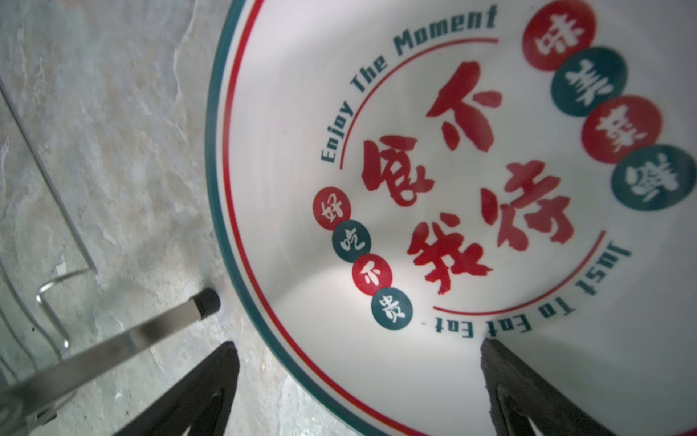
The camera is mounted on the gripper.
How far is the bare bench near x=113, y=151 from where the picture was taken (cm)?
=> Maybe 16.3 centimeters.
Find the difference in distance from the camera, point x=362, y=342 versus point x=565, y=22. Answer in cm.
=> 3.9 centimeters farther.
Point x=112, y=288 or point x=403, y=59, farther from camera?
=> Point x=112, y=288.
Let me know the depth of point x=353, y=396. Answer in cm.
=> 10.9 centimeters or so.
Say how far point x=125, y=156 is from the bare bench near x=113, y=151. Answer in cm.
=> Roughly 1.2 centimeters in a straight line.
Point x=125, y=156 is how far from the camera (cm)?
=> Looks like 16.0 centimeters.
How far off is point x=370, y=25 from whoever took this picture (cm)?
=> Roughly 9.1 centimeters from the viewpoint.
